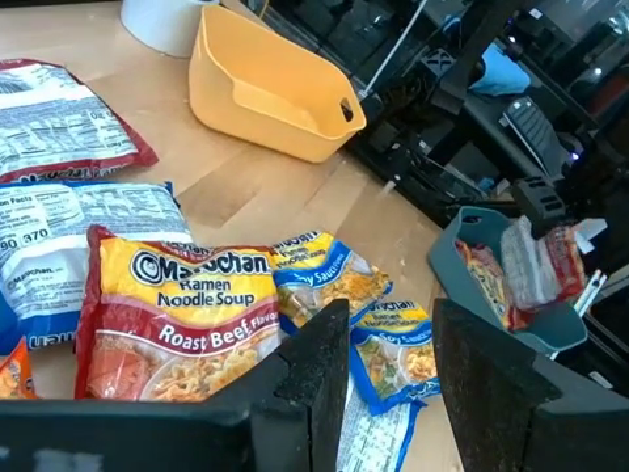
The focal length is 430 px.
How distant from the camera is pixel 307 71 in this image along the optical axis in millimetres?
583

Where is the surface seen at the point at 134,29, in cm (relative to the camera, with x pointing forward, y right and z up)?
(51.9, -21.1, 24.4)

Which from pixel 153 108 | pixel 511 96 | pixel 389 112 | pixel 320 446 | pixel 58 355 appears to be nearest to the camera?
pixel 320 446

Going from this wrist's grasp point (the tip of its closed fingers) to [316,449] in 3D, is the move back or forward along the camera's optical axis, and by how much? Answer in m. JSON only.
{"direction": "back", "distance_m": 0.045}

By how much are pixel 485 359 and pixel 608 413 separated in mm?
29

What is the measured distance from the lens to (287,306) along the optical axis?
33.1cm

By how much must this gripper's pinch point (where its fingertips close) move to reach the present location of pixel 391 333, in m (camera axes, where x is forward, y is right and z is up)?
(0.266, 0.050, -0.067)

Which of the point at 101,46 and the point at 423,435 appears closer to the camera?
the point at 423,435

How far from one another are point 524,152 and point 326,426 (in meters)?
1.038

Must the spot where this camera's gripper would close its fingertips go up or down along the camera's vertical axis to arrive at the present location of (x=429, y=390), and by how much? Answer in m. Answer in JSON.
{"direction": "down", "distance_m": 0.108}

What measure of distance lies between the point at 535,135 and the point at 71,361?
109.4 centimetres

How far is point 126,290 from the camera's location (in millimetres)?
256

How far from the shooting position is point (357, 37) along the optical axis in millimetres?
3381

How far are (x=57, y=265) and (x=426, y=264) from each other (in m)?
0.427

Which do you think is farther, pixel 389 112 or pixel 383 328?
pixel 389 112

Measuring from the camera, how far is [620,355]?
2.205 feet

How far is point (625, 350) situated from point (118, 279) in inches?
31.91

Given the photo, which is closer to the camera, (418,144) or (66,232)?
(66,232)

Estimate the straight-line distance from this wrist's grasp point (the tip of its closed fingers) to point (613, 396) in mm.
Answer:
57

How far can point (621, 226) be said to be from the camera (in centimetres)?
40.4

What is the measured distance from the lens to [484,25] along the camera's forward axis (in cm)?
51.2

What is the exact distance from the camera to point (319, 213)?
1.653 ft

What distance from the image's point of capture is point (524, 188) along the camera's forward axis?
0.437m

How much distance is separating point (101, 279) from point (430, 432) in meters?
0.307

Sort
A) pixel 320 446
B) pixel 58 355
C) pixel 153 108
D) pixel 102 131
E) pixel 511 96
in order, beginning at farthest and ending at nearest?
pixel 511 96, pixel 153 108, pixel 102 131, pixel 58 355, pixel 320 446

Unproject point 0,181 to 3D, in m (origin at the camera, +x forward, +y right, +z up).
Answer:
(0.295, -0.205, 0.036)

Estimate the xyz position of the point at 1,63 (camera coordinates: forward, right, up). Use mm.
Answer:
(347, -240, 133)
